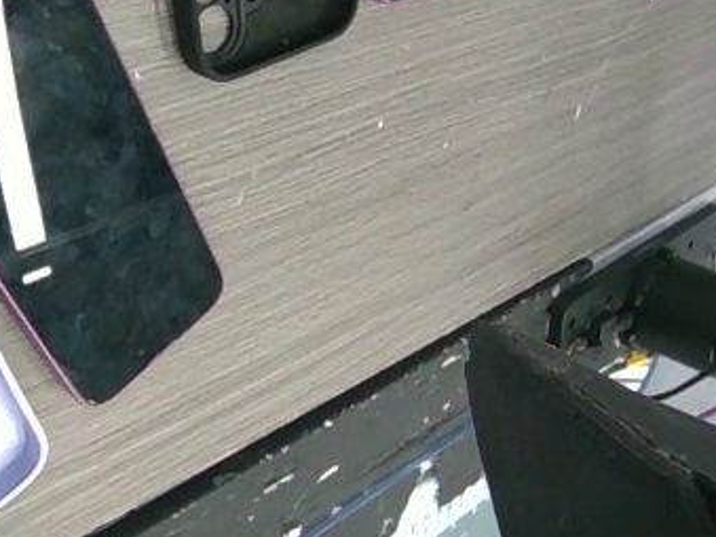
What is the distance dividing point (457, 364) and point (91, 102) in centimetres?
28.7

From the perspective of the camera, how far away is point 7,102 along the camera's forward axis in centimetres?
25.1

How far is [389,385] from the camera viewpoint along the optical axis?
1.520ft

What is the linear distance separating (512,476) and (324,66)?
0.247 meters

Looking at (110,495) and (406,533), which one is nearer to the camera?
(110,495)

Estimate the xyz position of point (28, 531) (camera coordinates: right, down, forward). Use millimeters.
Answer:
(-121, 97, 325)

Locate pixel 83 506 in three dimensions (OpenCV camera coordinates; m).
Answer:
(-0.105, 0.091, 0.341)

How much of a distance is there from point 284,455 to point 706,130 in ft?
1.250

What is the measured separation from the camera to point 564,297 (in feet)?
1.834

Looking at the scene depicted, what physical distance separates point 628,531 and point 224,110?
25.3 cm

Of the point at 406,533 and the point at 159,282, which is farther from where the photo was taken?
the point at 406,533

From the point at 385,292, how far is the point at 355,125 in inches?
3.56

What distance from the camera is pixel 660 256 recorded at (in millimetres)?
614

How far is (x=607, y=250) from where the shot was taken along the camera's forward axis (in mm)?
589

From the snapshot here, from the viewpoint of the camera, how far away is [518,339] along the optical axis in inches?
5.25

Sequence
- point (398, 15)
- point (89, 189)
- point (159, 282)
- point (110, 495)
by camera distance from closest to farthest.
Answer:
point (89, 189), point (159, 282), point (110, 495), point (398, 15)

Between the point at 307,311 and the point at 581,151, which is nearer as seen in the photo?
the point at 307,311

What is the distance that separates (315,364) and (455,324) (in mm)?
102

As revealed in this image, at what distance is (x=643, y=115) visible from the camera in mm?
561

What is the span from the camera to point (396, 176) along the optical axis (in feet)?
1.344

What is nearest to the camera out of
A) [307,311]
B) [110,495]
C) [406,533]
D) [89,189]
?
[89,189]

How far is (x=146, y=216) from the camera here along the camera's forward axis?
11.98 inches

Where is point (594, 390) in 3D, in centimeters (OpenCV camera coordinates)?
(2.7, 1.4, 11.1)
